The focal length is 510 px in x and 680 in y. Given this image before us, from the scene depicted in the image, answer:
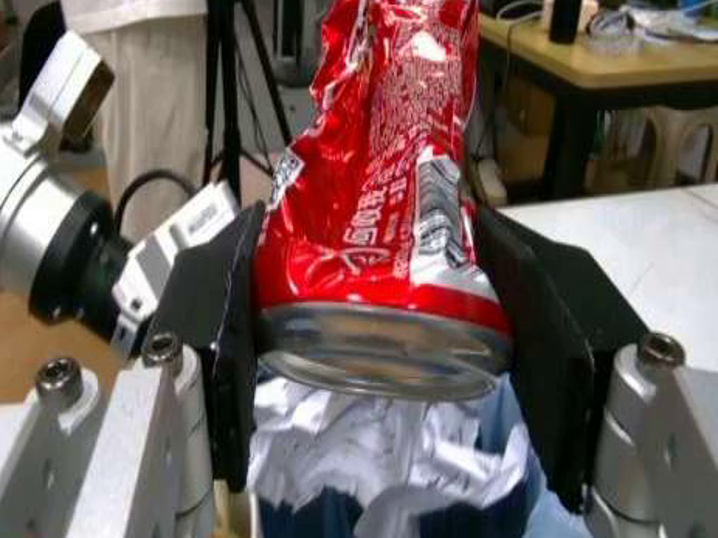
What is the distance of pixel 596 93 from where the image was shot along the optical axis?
1.178 meters

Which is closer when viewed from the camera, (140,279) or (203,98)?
(140,279)

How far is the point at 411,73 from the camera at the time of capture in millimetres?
144

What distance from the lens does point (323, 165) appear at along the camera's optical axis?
0.414 ft

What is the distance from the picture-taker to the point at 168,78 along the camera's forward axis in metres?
0.930

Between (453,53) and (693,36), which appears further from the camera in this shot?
(693,36)

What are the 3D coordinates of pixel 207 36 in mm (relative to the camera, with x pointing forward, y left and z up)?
(1025, 325, 371)

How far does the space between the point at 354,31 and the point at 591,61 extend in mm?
1282

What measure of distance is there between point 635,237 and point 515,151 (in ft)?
7.698

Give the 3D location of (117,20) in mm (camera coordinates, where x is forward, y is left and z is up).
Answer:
(835, 429, 329)

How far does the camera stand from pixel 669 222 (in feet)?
2.010

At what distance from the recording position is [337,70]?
0.140 meters

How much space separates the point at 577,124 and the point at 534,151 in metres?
1.698

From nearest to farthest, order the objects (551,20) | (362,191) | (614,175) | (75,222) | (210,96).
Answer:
(362,191), (75,222), (210,96), (551,20), (614,175)

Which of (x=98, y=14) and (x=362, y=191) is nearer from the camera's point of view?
(x=362, y=191)

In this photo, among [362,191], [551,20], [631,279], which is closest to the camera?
[362,191]

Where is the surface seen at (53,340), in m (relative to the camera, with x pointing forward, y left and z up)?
(1.585, 1.017, -0.179)

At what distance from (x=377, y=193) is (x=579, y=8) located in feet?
4.570

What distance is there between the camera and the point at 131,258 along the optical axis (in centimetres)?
26.9

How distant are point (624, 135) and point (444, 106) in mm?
2397

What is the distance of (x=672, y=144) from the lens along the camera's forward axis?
2.066 meters

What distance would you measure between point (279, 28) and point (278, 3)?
0.134 metres

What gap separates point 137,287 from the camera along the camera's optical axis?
26.6cm
